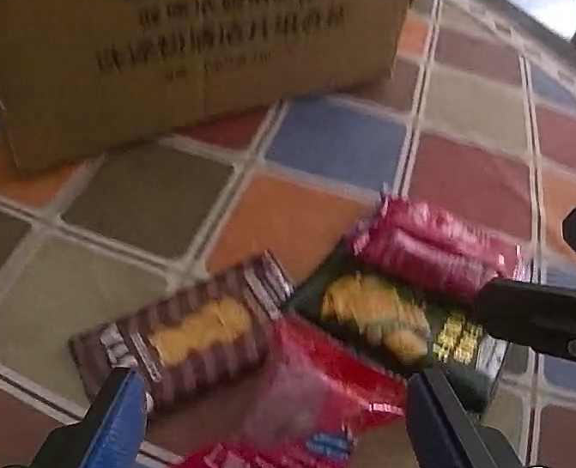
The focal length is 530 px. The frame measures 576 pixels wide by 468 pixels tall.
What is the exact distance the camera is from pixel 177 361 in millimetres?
183

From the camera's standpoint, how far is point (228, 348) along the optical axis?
0.188 metres

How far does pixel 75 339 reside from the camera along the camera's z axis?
0.191 meters

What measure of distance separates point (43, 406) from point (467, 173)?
0.235 metres

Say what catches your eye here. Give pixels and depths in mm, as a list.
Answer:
- red packet (291, 450): 150 mm
- pink packet (437, 244): 213 mm
- brown striped biscuit packet (188, 338): 189 mm
- dark green packet (403, 330): 188 mm

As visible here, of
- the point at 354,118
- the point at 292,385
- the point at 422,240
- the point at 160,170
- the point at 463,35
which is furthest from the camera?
the point at 463,35

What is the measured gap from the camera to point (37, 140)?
0.756 ft

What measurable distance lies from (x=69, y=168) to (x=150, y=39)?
0.265 feet

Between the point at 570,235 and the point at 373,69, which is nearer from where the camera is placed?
the point at 570,235

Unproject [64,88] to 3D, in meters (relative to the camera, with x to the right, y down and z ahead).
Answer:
(-0.101, -0.066, 0.219)

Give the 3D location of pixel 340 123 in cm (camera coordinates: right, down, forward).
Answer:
(3.0, -6.3, 29.4)

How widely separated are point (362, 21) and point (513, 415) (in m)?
0.213

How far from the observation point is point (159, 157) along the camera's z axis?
26.4 centimetres

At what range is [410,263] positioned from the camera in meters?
0.207

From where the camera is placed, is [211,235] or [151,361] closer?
[151,361]

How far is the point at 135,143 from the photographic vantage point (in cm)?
27.0

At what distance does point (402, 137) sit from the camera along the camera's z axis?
290 mm

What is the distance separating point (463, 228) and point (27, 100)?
203 mm
